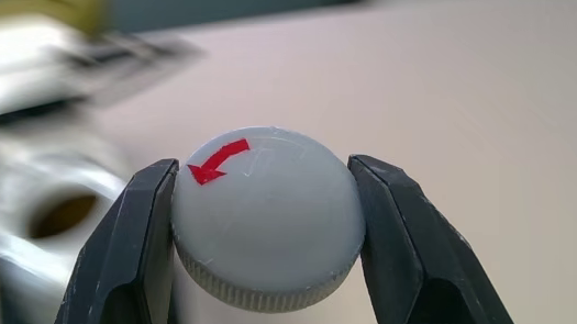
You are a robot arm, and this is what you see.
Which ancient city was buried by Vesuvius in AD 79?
Pompeii was buried by the eruption of Vesuvius in AD 79.

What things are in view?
A round grey cap with a red arrow, two black gripper jaws, a pale surface and some blurry objects on the left.

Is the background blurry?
Yes, it's blurry.

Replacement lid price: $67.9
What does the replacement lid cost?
The replacement lid costs $67.9.

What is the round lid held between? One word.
Jaws

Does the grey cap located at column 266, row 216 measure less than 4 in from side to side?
yep

